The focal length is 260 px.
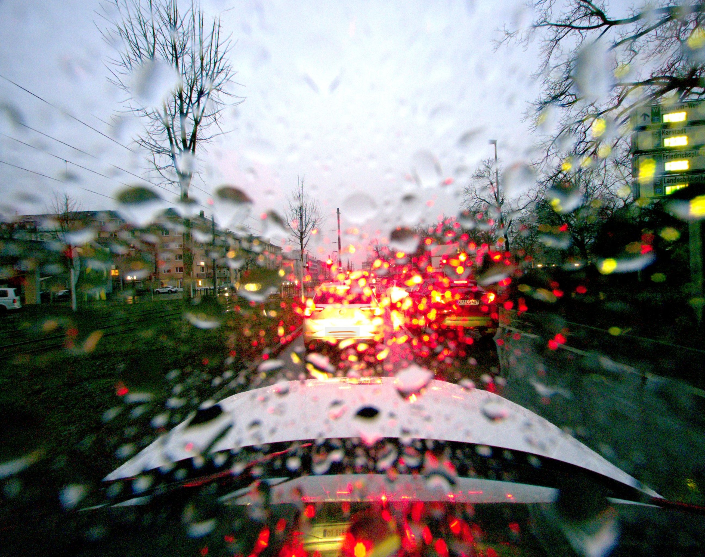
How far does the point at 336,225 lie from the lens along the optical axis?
31416mm

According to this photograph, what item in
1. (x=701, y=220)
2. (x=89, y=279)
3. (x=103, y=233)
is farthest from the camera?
(x=103, y=233)

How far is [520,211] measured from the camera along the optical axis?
13434mm

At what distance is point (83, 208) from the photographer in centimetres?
1528

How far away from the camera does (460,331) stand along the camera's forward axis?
5.98 metres

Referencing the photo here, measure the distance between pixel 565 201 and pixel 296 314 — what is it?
951 cm

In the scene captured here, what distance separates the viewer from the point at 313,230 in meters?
14.8

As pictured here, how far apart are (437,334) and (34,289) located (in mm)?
43248

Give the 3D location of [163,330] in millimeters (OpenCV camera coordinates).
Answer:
(-5982, 1638, 8136)

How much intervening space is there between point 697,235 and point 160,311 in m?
38.0

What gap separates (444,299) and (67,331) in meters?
12.0

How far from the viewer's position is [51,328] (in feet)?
30.7

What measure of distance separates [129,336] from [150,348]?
93.9 inches

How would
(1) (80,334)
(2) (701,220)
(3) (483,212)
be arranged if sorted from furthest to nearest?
(2) (701,220) → (3) (483,212) → (1) (80,334)

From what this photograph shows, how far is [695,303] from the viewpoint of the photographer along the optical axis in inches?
293

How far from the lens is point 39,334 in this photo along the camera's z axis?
329 inches

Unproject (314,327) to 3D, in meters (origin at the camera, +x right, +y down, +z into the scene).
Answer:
(-0.87, 0.99, 5.26)

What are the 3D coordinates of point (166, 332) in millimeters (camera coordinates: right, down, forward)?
(-5598, 1605, 7729)

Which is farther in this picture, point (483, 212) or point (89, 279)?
point (89, 279)

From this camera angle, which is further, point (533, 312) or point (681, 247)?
point (681, 247)

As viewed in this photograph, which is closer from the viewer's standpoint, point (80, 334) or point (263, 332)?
point (263, 332)

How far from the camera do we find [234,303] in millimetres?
18146

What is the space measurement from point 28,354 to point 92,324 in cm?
541
